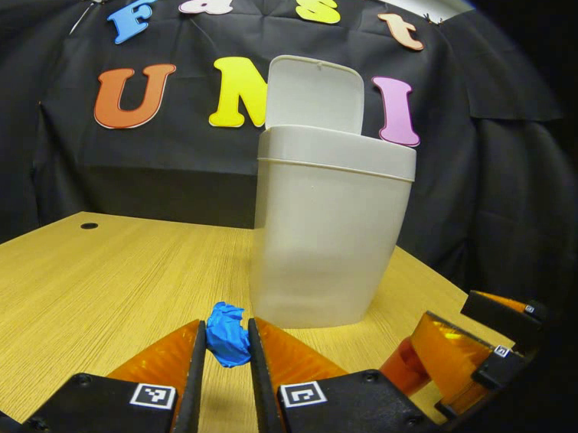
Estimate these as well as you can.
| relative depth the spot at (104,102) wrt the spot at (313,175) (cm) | 31.3 |
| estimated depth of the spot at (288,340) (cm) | 11.6 |
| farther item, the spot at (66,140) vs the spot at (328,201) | spot at (66,140) |
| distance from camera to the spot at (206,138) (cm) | 66.0 |
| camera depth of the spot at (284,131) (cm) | 23.3 |
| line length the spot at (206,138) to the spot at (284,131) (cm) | 51.6 |
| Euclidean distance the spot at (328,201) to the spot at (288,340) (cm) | 17.2 |
